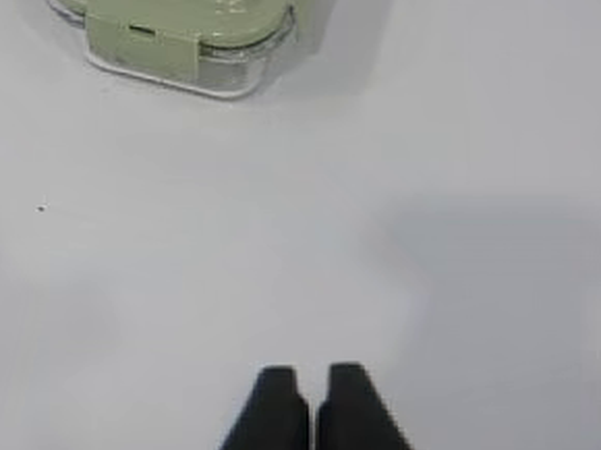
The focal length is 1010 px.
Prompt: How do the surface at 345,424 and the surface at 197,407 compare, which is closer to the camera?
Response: The surface at 345,424

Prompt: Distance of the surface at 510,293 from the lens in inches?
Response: 16.0 in

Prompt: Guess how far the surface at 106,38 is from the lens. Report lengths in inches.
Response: 16.4 in

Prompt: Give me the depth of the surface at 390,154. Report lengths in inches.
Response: 17.4 in

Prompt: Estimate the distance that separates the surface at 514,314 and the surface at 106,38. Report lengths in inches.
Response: 7.8 in

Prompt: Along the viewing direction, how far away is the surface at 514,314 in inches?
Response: 15.8 in

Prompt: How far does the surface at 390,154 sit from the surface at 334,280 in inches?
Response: 2.8 in

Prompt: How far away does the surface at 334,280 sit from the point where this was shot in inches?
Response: 15.9 in

